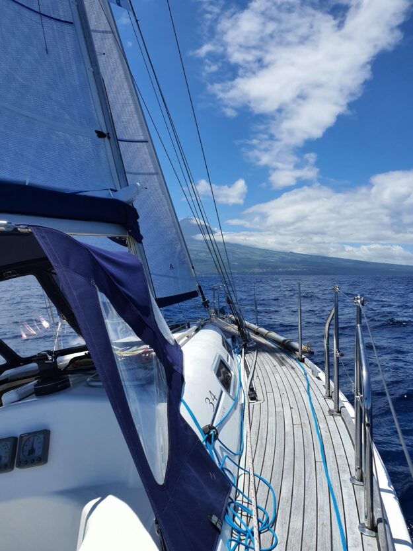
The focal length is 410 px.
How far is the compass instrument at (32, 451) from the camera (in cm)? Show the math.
Edges: (32, 431), (32, 467)
Physical size: about 12.7 cm
Apparent size = 467 - 431 = 36 px
Depth = focal length * physical size / apparent size = 410 * 12.7 / 36 = 144.6 cm
